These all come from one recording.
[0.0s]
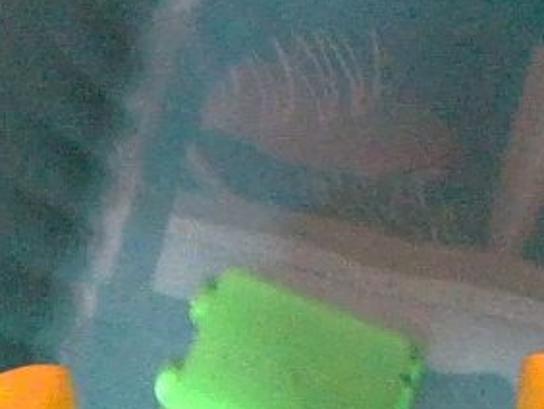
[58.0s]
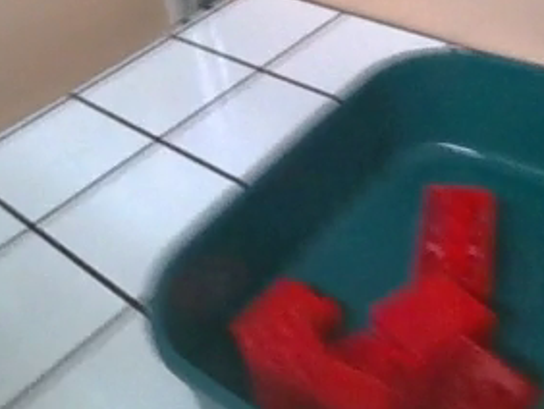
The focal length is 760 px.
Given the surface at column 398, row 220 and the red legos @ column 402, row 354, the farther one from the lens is the surface at column 398, row 220.
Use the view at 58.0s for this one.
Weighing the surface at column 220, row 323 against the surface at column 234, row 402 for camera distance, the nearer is the surface at column 234, row 402.
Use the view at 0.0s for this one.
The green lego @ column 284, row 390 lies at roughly 13.8 centimetres from the camera.
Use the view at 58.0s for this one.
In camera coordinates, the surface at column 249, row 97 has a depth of 53.0 centimetres.
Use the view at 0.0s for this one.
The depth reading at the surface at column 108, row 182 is 18.8 centimetres.
